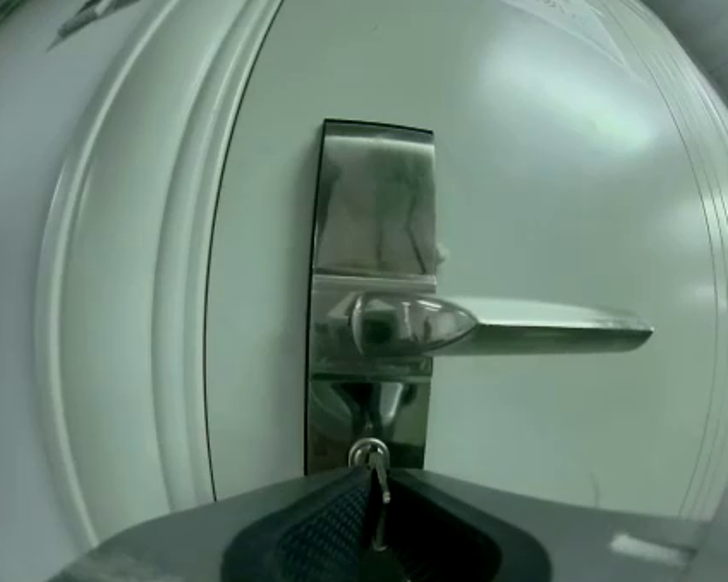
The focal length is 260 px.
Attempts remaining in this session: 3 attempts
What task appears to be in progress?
The gripper appears to be handling a key in a door lock.
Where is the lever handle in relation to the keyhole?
The lever handle is above the keyhole.
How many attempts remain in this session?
There are 3 attempts remaining in this session.
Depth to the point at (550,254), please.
15.1cm.
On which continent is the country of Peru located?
South America.
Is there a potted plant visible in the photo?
No, there is not.
